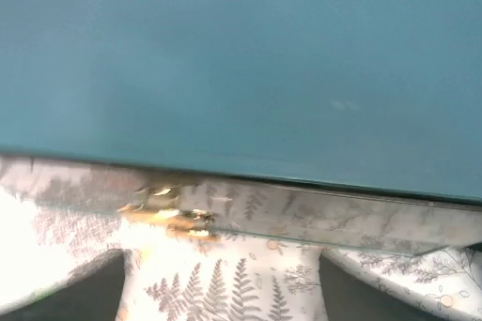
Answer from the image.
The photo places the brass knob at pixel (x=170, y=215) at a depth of 190 millimetres.
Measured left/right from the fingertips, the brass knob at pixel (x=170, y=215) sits 27 millimetres left.
